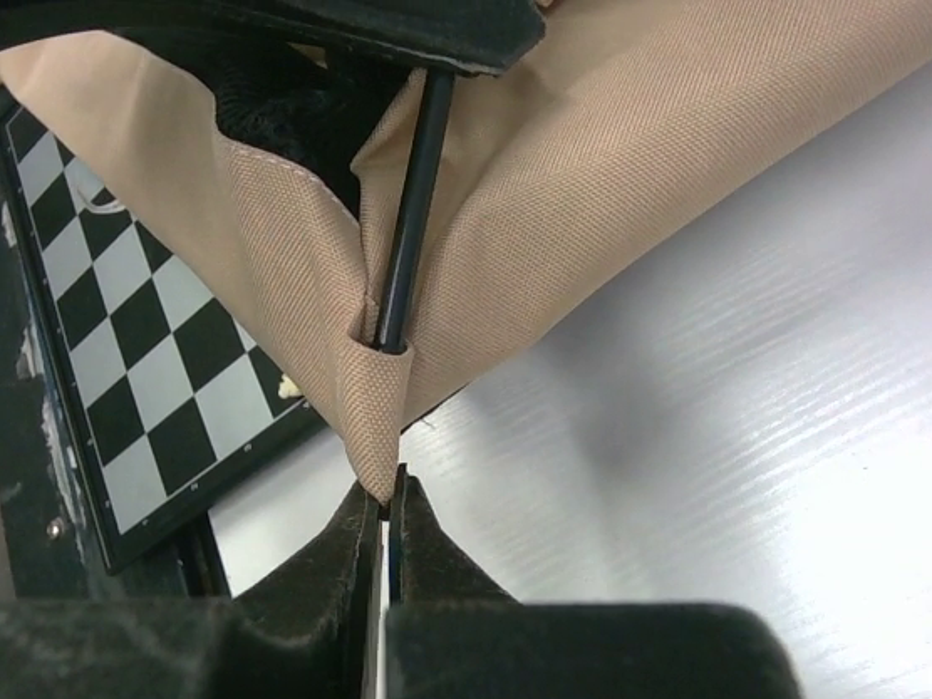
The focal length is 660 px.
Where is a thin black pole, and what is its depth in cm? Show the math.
Pixel: (424, 158)
Opposite edges: (386, 353), (441, 71)
Size in pixels = √((441 - 386)² + (353 - 71)²) = 287 px
Actual size ≈ 5.8 cm
Depth = focal length × actual size / size in pixels = 660 × 5.8 / 287 = 13.3 cm
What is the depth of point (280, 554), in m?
0.293
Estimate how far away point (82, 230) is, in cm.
36.2
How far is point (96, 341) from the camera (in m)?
0.345
